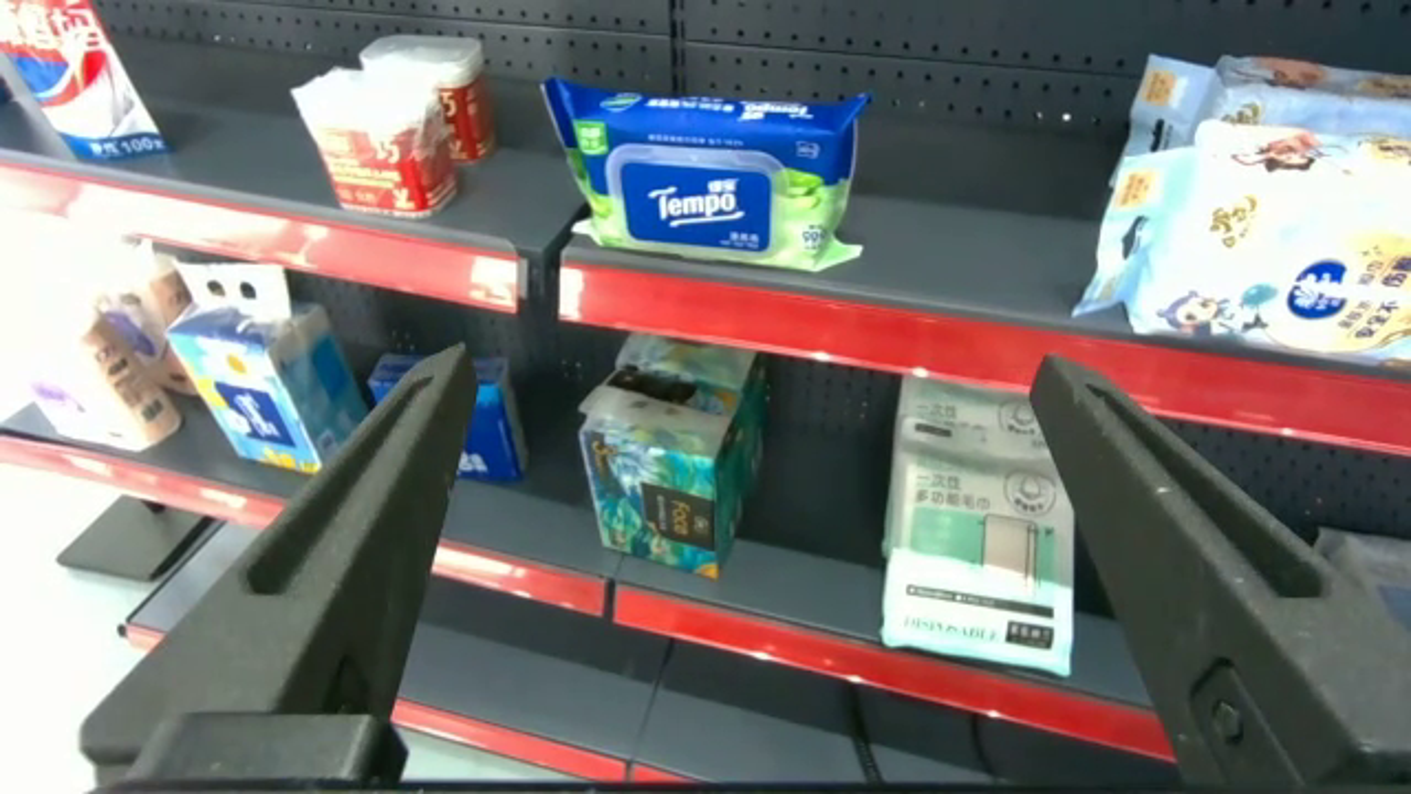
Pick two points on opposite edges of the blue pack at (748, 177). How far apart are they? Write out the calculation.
Physical span ≈ 17.6 cm
Endpoints: (572, 169), (849, 183)
Apparent span = sqrt((849 - 572)^2 + (183 - 169)^2) = 277 px
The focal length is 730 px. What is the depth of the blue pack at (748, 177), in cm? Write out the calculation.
Depth = focal length * physical span / apparent span = 730 * 17.6 / 277 = 46.4 cm
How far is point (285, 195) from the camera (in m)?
0.520
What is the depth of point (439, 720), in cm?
97.1
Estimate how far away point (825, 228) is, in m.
0.454
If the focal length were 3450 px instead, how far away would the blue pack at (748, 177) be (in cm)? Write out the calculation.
Depth = focal length * physical span / apparent span = 3450 * 17.6 / 277 = 219.2 cm
